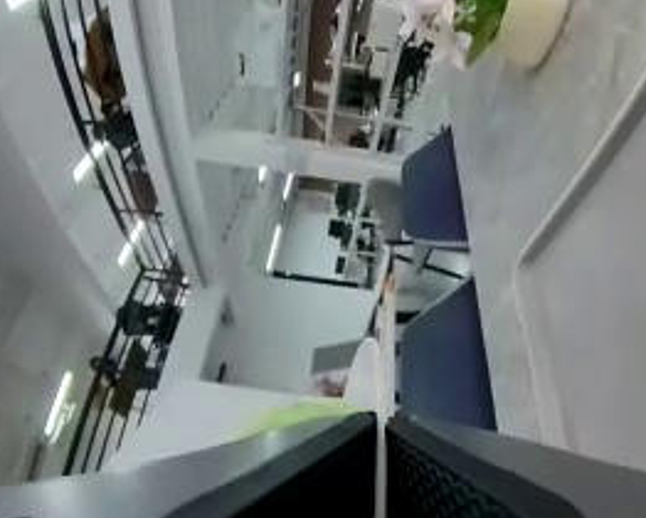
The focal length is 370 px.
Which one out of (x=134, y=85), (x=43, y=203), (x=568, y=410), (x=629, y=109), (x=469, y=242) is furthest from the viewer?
(x=43, y=203)

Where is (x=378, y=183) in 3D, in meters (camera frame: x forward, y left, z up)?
(2.178, -0.329, 0.453)

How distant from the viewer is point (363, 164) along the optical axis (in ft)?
10.552

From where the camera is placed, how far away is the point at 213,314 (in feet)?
15.550

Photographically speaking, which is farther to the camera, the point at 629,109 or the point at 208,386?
the point at 208,386

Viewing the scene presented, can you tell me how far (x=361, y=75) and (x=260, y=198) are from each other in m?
2.611

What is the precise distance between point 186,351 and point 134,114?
274.1cm

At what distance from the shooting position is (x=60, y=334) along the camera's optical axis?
5.318 metres

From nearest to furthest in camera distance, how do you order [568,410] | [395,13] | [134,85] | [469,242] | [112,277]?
[568,410] → [469,242] → [395,13] → [134,85] → [112,277]

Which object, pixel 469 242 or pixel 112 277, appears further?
pixel 112 277

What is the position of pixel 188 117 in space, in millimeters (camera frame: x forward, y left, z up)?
(3148, 1228, 1248)

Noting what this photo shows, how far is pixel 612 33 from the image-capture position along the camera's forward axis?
0.257 meters

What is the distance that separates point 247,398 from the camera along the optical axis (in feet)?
9.528

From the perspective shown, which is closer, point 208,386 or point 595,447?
point 595,447

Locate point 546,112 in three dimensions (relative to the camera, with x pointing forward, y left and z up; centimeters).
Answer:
(38.5, -27.3, 18.2)

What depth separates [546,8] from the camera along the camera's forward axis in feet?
1.105

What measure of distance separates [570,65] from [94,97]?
4.162m

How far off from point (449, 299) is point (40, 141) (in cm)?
502.1

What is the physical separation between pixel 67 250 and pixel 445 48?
18.303 feet

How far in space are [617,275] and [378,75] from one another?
2918 millimetres

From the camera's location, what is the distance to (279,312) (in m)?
5.252

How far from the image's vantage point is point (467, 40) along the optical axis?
0.361 metres

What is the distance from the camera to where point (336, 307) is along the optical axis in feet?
17.279
